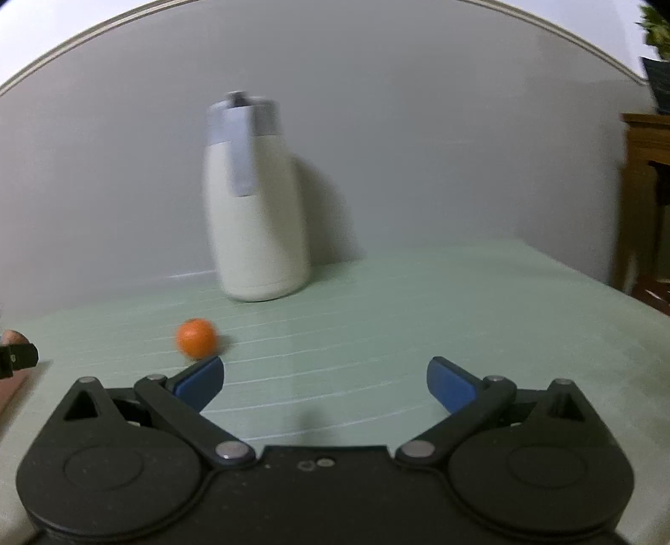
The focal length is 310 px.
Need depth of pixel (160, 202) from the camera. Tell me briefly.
I'd estimate 46.5 centimetres.
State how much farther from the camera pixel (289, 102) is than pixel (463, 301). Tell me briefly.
Roughly 10.6 centimetres farther from the camera.
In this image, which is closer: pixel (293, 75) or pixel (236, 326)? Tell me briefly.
Should be pixel (236, 326).
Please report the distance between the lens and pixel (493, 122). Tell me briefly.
The depth is 50.6 centimetres.
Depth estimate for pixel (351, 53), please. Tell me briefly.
I'd say 44.1 centimetres.
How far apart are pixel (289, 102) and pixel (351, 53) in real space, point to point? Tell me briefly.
Approximately 14.3 centimetres.
